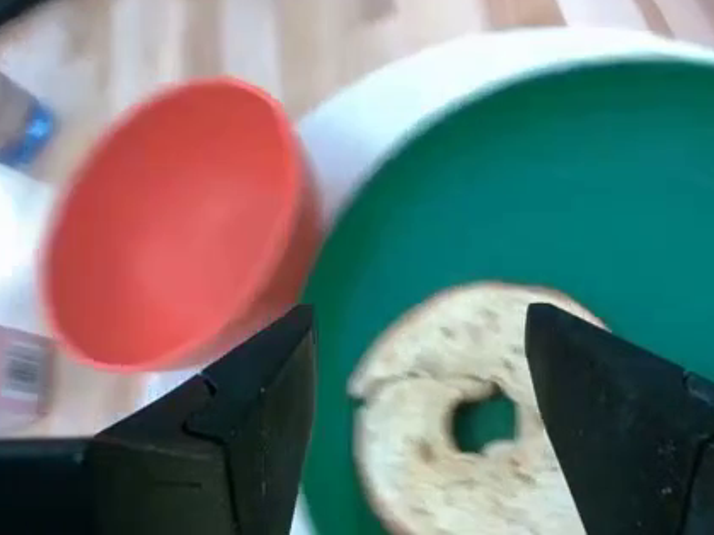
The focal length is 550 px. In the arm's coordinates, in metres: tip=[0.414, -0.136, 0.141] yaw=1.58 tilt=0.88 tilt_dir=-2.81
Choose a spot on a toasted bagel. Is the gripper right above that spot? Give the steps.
Toasted bagel: at (477, 416)
Spot straight below the gripper: (514, 418)
Error right in the picture ~ -0.015 m
Error up in the picture ~ 0.002 m
Picture right, in the arm's axes = (cos(yaw), sin(yaw)) = (cos(1.58), sin(1.58)) = (-0.009, 1.000)
Picture up, in the arm's axes = (-sin(yaw), cos(yaw)) = (-1.000, -0.009)
Move = error right * picture right + error up * picture up = -0.015 * (-0.009, 1.000) + 0.002 * (-1.000, -0.009) = (-0.002, -0.015) m
New position = tip + move = (0.414, -0.136) + (-0.002, -0.015) = (0.412, -0.151) m
Length of the move = sqrt((-0.002)**2 + (-0.015)**2) = 0.015 m
Lined up (within 0.02 m)? 0.015 < 0.02, so yes
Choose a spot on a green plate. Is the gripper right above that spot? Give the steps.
Green plate: at (708, 213)
Spot straight below the gripper: (514, 418)
Error right in the picture ~ 0.086 m
Error up in the picture ~ 0.076 m
Picture right, in the arm's axes = (cos(yaw), sin(yaw)) = (cos(1.58), sin(1.58)) = (-0.009, 1.000)
Picture up, in the arm's axes = (-sin(yaw), cos(yaw)) = (-1.000, -0.009)
Move = error right * picture right + error up * picture up = 0.086 * (-0.009, 1.000) + 0.076 * (-1.000, -0.009) = (-0.077, 0.085) m
New position = tip + move = (0.414, -0.136) + (-0.077, 0.085) = (0.337, -0.051) m
Length of the move = sqrt((-0.077)**2 + 0.085**2) = 0.115 m
Lined up (within 0.02 m)? 0.115 >= 0.02, so no
